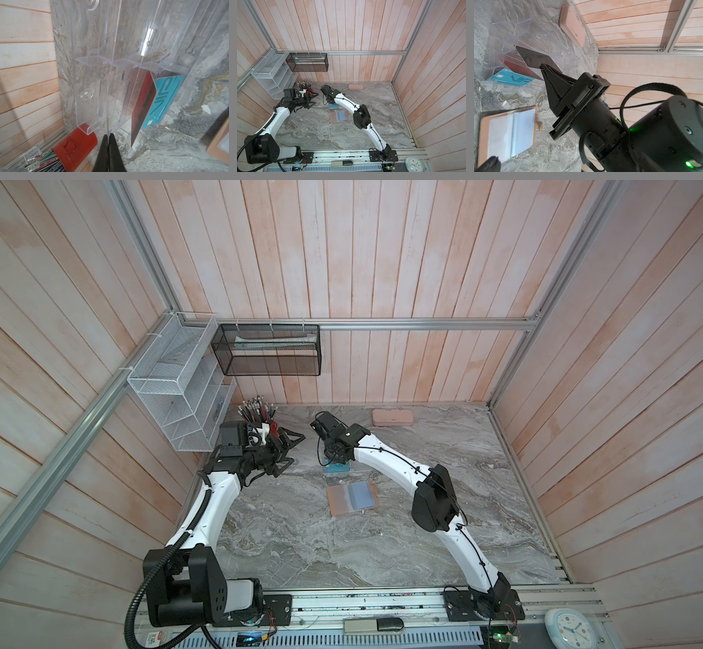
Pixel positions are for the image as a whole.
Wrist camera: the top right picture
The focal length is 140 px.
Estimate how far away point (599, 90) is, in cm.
16.5
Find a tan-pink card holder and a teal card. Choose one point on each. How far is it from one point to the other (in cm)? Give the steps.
Tan-pink card holder: pixel (508, 133), depth: about 30.1 cm
Teal card: pixel (512, 78), depth: about 28.2 cm
Difference in the image plane: about 11.0 cm
Depth difference = 30.1 - 28.2 = 1.9 cm
Distance = sqrt(difference in the image plane^2 + depth difference^2) = sqrt(11.0^2 + 1.9^2) = 11.2 cm
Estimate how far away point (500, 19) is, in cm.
27.2
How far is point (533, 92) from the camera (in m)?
0.37
